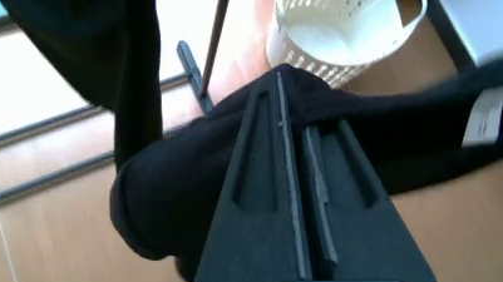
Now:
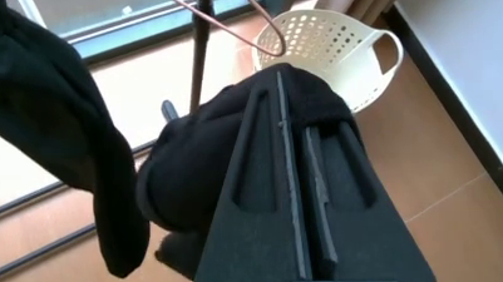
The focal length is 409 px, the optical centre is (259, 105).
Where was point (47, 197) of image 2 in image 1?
[60, 125]
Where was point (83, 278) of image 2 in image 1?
[94, 208]
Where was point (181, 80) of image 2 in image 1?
[199, 23]
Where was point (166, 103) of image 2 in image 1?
[181, 43]
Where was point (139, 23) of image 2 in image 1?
out of view
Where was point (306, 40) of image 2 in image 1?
out of view
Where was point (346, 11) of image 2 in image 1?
out of view
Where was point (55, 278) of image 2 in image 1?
[66, 203]
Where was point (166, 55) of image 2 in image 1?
out of view
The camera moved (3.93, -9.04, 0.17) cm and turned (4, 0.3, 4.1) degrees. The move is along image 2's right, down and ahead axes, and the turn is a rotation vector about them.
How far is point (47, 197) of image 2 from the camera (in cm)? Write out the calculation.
Same point in image 1: (60, 125)
Lens distortion: small
Corrected for the turn = (60, 125) rotated by (-4, -0.3, -4.1) degrees = (59, 168)
Disparity in y = 168 − 197 = -29 px
Pixels from centre = 168 − 105 = 63 px
Depth = (focal length × move down − pixels from centre × move ahead) / disparity = (409 × (-9.04) − 63 × 0.17) / (-29) = (-3697.36 − 10.71) / (-29) = -3708.07 / (-29) = 127.9 cm
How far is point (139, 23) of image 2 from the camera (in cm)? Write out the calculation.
Same point in image 1: out of view, so can't triangulate
Estimated depth ≈ 154.4 cm
